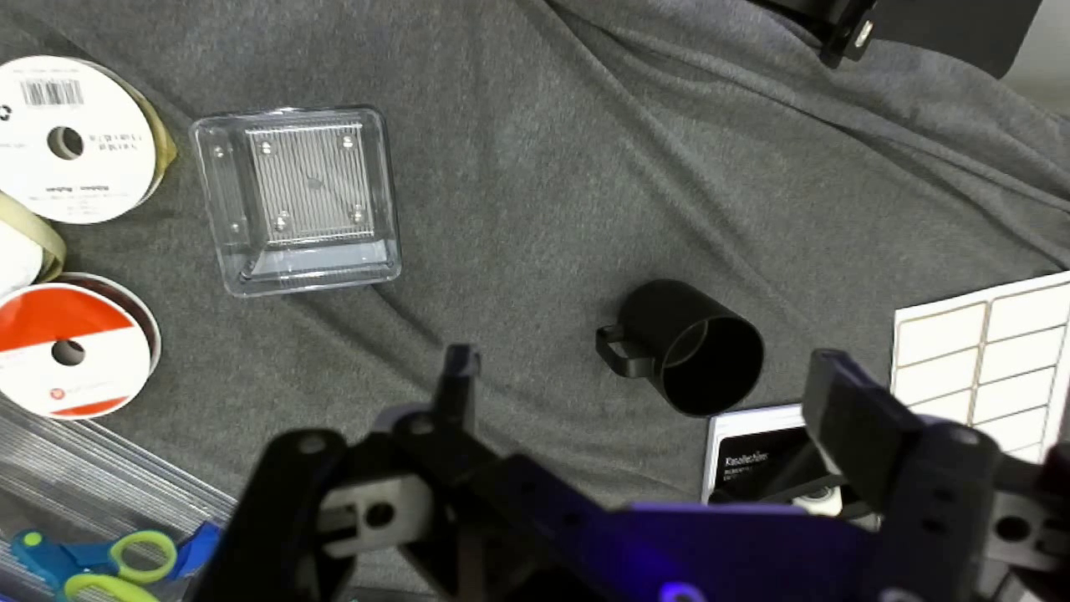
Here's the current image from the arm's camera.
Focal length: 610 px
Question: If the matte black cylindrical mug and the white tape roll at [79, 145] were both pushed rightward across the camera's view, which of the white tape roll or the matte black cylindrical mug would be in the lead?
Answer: the matte black cylindrical mug

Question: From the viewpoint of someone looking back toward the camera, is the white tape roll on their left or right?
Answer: right

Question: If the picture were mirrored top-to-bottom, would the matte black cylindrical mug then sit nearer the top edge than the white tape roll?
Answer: yes

